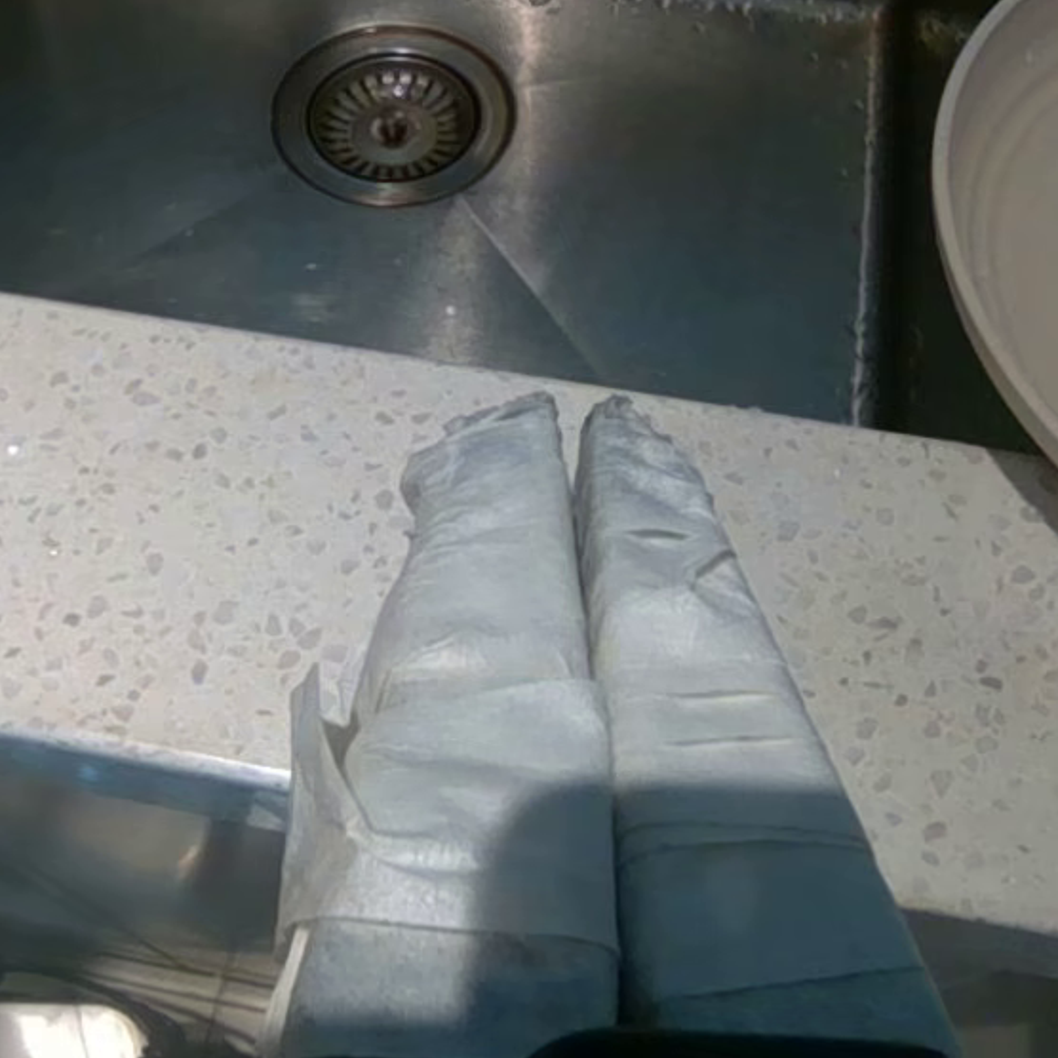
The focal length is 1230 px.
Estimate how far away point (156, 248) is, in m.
0.566
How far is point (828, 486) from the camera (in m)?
0.254
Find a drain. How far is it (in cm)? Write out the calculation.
Location: (391, 117)
Edge pixels: (273, 116), (510, 116)
Apparent size = 510 - 273 = 237 px
True size ≈ 11.7 cm
Depth = focal length · true size / apparent size = 1230 · 11.7 / 237 = 60.7 cm
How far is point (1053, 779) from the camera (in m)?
0.222
